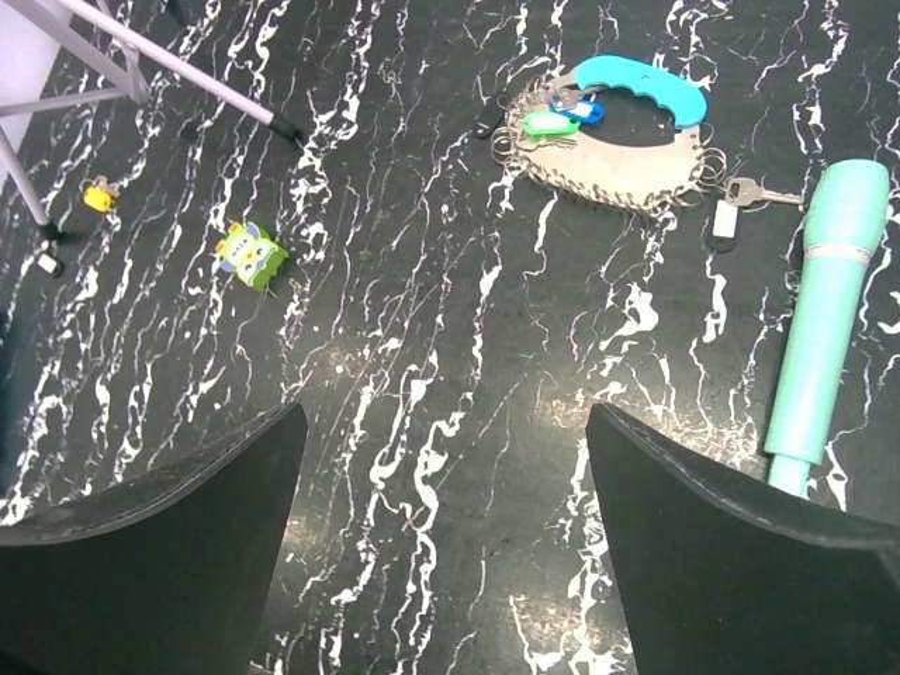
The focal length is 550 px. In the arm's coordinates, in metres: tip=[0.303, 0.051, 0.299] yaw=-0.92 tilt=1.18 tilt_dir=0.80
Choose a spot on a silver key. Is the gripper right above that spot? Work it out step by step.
Silver key: at (741, 190)
Going straight down, the gripper lands at: (578, 474)
Error right in the picture ~ 0.136 m
Error up in the picture ~ 0.207 m
Picture right, in the arm's axes = (cos(yaw), sin(yaw)) = (cos(-0.92), sin(-0.92)) = (0.606, -0.796)
Picture up, in the arm's axes = (-sin(yaw), cos(yaw)) = (0.796, 0.606)
Move = error right * picture right + error up * picture up = 0.136 * (0.606, -0.796) + 0.207 * (0.796, 0.606) = (0.247, 0.017) m
Goal = tip + move = (0.303, 0.051) + (0.247, 0.017) = (0.550, 0.068) m
Distance to move = sqrt(0.247**2 + 0.017**2) = 0.248 m
Lined up (within 0.02 m)? 0.248 >= 0.02, so no
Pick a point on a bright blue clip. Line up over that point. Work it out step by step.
Bright blue clip: at (588, 111)
Going straight down, the gripper lands at: (578, 474)
Error right in the picture ~ 0.029 m
Error up in the picture ~ 0.301 m
Picture right, in the arm's axes = (cos(yaw), sin(yaw)) = (cos(-0.92), sin(-0.92)) = (0.606, -0.796)
Picture up, in the arm's axes = (-sin(yaw), cos(yaw)) = (0.796, 0.606)
Move = error right * picture right + error up * picture up = 0.029 * (0.606, -0.796) + 0.301 * (0.796, 0.606) = (0.257, 0.159) m
Goal = tip + move = (0.303, 0.051) + (0.257, 0.159) = (0.560, 0.210) m
Distance to move = sqrt(0.257**2 + 0.159**2) = 0.302 m
Lined up before the move (within 0.02 m)? 0.302 >= 0.02, so no
